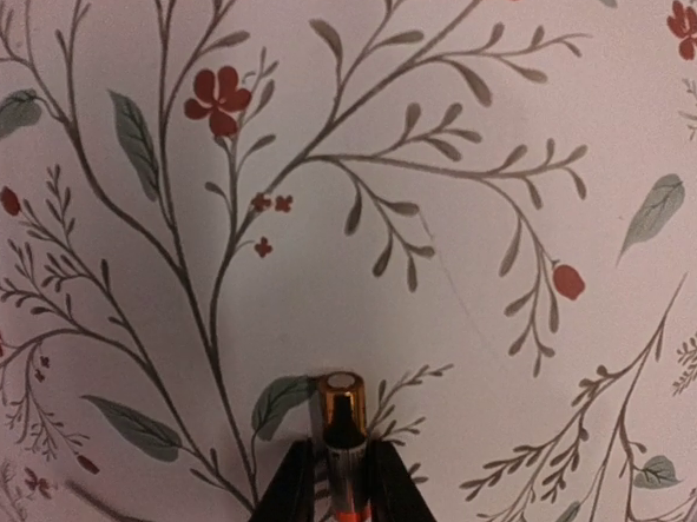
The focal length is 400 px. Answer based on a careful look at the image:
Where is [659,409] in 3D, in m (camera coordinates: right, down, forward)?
(0.101, 0.049, 0.097)

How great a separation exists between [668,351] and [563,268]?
0.05 m

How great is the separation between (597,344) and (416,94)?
78mm

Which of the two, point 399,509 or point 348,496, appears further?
point 348,496

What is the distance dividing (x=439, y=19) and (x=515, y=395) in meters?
0.09

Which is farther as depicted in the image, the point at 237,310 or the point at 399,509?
the point at 237,310

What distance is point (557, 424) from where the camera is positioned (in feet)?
0.32

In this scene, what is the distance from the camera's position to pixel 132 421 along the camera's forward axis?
94 mm

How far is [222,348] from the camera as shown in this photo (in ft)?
0.30

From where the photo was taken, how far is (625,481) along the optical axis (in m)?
0.10

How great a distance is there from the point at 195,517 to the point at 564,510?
0.393ft

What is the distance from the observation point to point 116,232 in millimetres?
84

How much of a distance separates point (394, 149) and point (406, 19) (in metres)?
0.03

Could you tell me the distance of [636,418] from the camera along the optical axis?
98 mm

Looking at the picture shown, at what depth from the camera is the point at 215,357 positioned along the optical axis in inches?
3.57

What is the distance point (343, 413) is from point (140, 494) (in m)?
0.07

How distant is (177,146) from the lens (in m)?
0.08

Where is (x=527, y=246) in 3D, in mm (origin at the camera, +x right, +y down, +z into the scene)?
(41, -3, 86)

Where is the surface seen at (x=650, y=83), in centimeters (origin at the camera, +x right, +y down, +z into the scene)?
(8.0, -4.6, 7.9)

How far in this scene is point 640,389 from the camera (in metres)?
0.10
